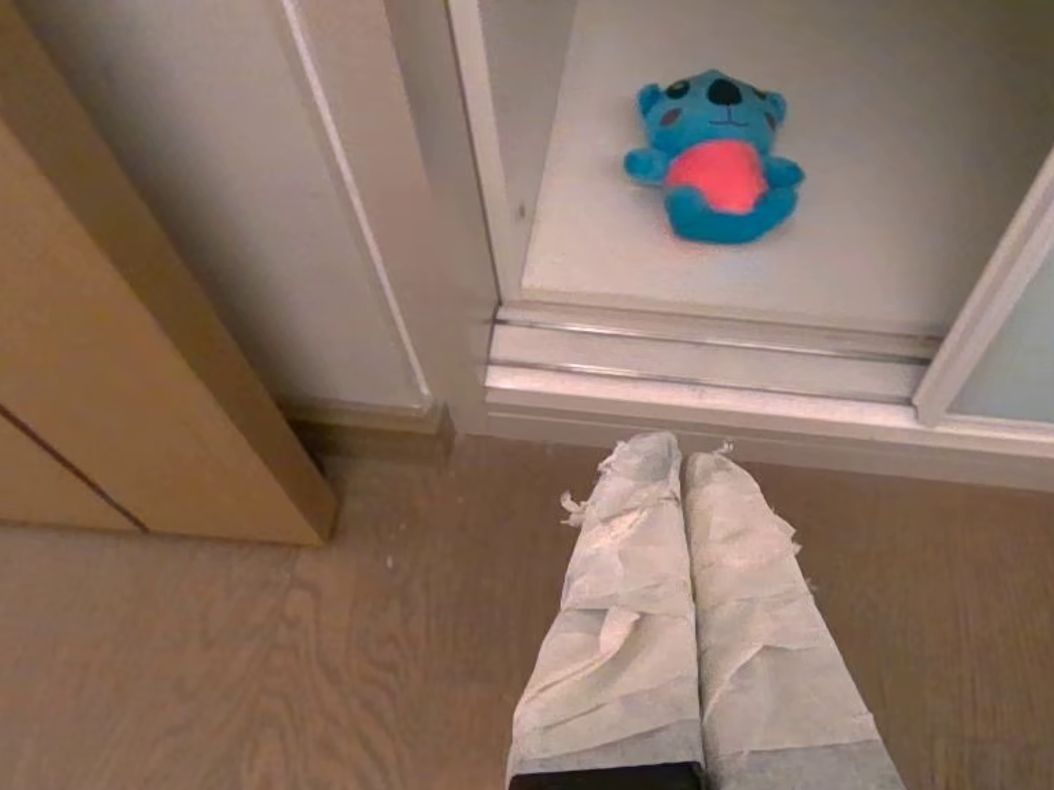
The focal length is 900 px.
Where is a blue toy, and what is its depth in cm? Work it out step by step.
Pixel: (712, 118)
Opposite edges: (692, 77), (730, 243)
Size in the image = √((730 - 692)² + (243 - 77)²) = 170 px
True size ≈ 15.0 cm
Distance from the camera = focal length × true size / size in the image = 900 × 15.0 / 170 = 79.4 cm
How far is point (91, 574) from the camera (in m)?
0.788
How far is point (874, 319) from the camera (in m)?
0.765
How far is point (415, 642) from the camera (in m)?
0.748
